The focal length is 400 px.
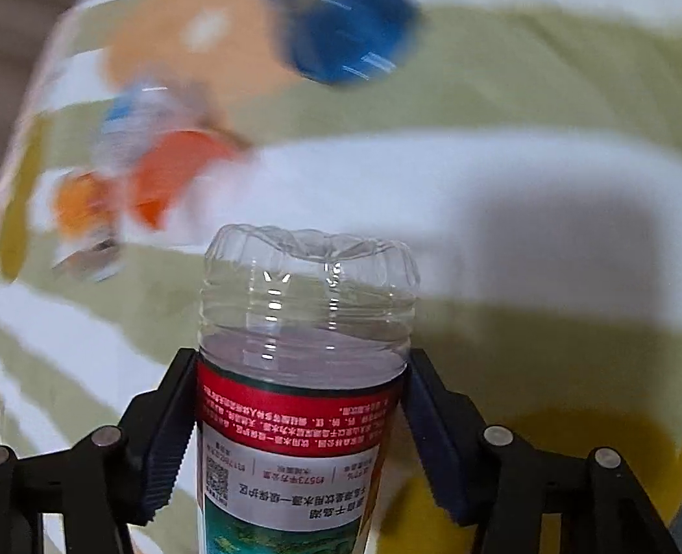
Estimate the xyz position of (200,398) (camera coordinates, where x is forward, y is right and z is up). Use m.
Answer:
(0.095, -0.036, -0.032)

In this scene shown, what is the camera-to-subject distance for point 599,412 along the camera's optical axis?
0.116 meters

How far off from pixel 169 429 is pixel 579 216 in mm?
148

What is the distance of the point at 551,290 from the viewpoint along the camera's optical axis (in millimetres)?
131

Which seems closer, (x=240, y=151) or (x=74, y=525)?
(x=74, y=525)

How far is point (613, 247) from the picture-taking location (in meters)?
0.120

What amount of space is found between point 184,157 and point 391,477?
0.659 feet

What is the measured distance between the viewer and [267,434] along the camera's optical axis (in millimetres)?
85

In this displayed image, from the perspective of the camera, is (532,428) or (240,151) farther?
(240,151)

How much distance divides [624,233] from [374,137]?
116 mm

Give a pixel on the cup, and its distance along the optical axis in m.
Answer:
[294, 436], 0.085 m

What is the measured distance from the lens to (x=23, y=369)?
375 mm

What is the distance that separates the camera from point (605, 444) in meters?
0.113

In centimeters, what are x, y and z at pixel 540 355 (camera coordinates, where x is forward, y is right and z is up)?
(13.0, 7.3, -2.9)

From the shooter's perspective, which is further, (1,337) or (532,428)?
(1,337)

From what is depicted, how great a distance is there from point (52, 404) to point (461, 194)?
1.454ft

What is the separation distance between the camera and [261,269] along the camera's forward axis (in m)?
0.090

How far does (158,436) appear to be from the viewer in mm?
76
